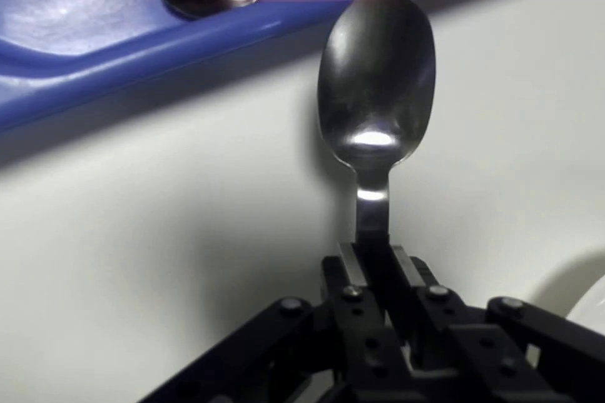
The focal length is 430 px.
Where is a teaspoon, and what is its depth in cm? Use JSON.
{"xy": [376, 88], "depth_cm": 15.5}
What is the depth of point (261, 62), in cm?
19.2
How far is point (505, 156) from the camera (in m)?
0.237
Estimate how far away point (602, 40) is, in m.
0.244
